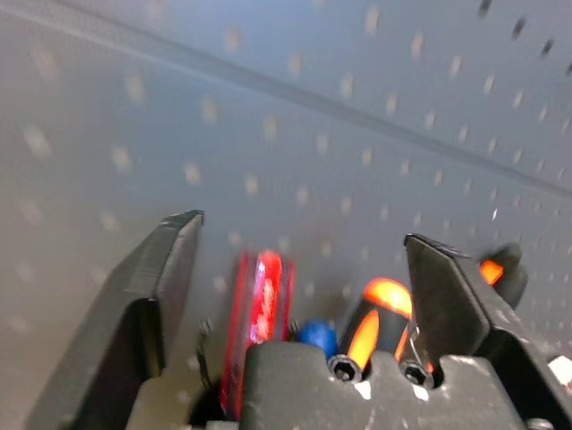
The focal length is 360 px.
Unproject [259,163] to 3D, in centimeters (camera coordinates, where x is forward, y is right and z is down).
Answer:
(14.2, -1.1, -2.1)

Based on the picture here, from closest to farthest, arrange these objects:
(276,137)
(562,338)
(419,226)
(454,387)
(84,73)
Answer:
(454,387)
(84,73)
(276,137)
(419,226)
(562,338)

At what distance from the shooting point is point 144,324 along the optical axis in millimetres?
80

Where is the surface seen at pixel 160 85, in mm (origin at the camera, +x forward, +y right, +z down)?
(118, -42, -43)

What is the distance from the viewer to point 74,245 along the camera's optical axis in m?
0.128

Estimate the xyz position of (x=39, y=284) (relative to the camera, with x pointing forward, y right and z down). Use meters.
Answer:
(0.129, -0.091, 0.025)

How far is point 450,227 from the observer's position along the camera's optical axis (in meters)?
0.199

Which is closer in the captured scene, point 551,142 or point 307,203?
point 307,203

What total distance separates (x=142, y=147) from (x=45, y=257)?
0.174 ft

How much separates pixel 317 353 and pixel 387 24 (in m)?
0.129

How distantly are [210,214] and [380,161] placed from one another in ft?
0.263

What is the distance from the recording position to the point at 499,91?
0.175 m

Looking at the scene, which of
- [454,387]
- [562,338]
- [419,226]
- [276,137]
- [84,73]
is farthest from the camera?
[562,338]

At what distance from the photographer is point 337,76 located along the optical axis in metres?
0.139

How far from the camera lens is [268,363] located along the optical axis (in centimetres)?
6.1

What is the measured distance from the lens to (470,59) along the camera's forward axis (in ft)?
0.528

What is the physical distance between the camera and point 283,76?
0.131m

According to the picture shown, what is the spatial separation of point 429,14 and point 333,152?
0.221ft

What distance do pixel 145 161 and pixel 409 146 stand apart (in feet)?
0.380

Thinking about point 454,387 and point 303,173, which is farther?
point 303,173

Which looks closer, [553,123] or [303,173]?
[303,173]

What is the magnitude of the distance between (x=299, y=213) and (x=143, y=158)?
68 mm

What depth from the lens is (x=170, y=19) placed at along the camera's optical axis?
11.2cm
